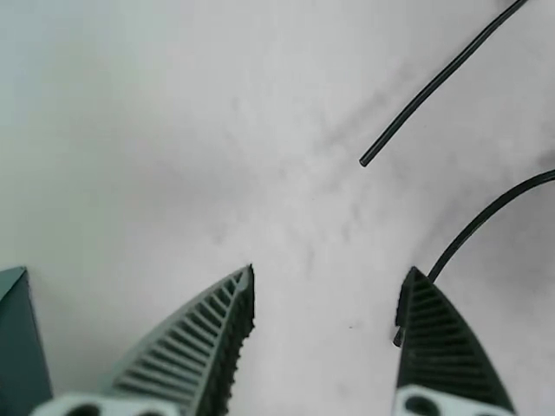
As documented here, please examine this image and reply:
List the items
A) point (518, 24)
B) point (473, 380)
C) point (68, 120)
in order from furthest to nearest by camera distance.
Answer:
point (68, 120)
point (518, 24)
point (473, 380)

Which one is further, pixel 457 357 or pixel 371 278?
pixel 371 278

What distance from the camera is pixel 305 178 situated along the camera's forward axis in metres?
0.202

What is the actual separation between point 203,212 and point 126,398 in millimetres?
135

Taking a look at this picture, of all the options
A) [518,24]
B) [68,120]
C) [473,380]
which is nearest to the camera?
[473,380]

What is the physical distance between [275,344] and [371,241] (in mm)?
74

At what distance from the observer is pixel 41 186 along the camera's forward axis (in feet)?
0.714

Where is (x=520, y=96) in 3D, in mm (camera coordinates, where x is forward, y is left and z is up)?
(189, -121, 51)

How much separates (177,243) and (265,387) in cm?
9.1

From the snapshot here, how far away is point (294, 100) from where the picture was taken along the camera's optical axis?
20.0 centimetres

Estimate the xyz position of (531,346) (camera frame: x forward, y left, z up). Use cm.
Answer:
(19.7, -13.2, -7.2)

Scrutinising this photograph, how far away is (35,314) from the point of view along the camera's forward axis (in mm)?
222

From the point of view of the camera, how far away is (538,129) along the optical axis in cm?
19.0

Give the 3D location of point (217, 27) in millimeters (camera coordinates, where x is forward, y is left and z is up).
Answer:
(202, 26, 90)

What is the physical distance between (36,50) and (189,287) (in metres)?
0.152

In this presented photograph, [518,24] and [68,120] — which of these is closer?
[518,24]

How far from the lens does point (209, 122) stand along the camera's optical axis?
0.206 m

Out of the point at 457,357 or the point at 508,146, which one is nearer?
the point at 457,357

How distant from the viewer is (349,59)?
0.196 m

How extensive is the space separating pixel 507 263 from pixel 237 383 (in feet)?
0.497

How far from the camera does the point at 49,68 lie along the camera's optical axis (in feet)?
0.700

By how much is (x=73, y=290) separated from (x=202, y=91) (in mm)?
130

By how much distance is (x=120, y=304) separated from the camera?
0.711ft
